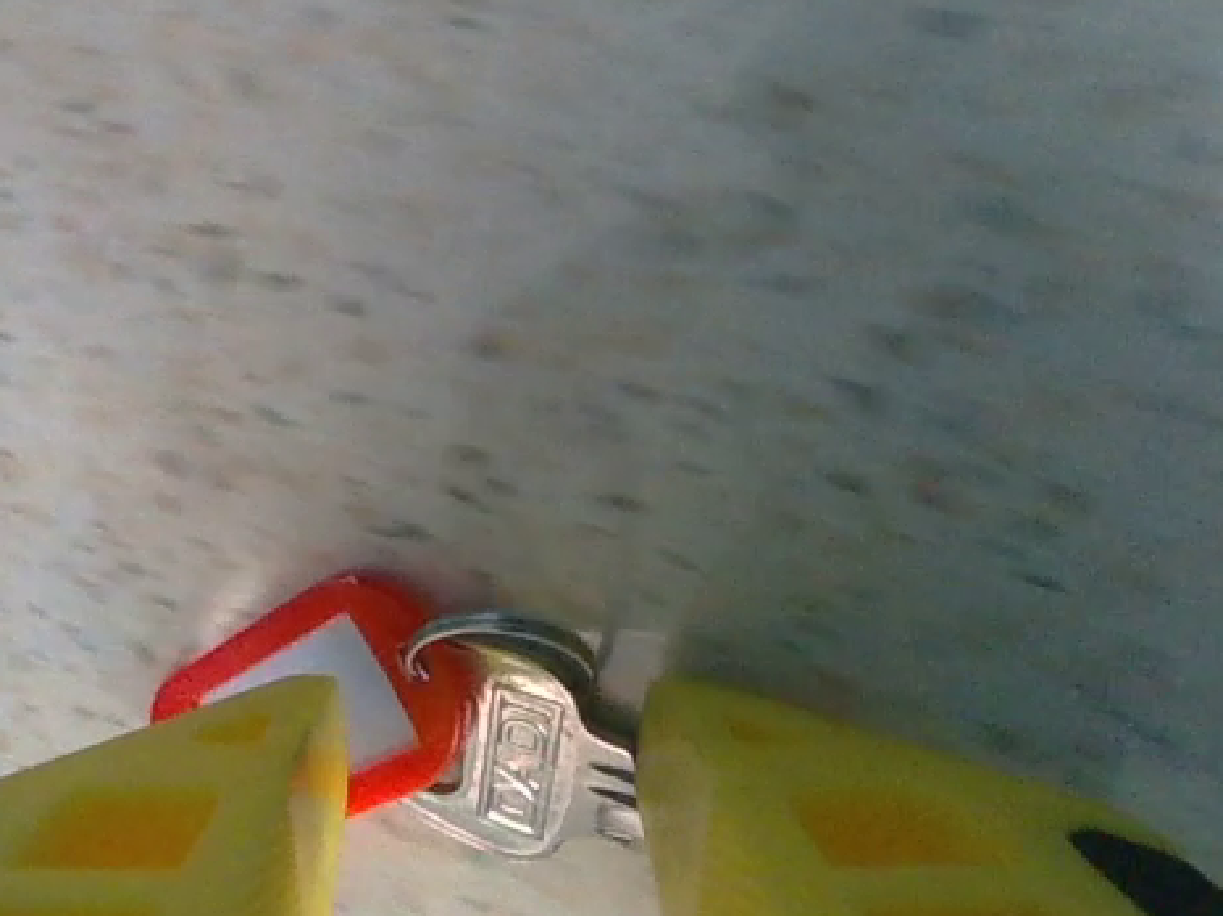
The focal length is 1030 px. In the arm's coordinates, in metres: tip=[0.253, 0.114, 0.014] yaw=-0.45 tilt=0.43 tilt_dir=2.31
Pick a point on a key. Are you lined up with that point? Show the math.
Key: at (524, 762)
Going straight down, the gripper lands at: (518, 691)
Offset right in the picture ≈ 0.001 m
Offset up in the picture ≈ -0.009 m
Picture right, in the arm's axes = (cos(yaw), sin(yaw)) = (cos(-0.45), sin(-0.45)) = (0.900, -0.435)
Picture up, in the arm's axes = (-sin(yaw), cos(yaw)) = (0.435, 0.900)
Move = offset right * picture right + offset up * picture up = 0.001 * (0.900, -0.435) + (-0.009) * (0.435, 0.900) = (-0.003, -0.009) m
New position = tip + move = (0.253, 0.114) + (-0.003, -0.009) = (0.250, 0.105) m
Distance to move = sqrt((-0.003)^2 + (-0.009)^2) = 0.009 m
Lined up (within 0.02 m)? 0.009 < 0.02, so yes
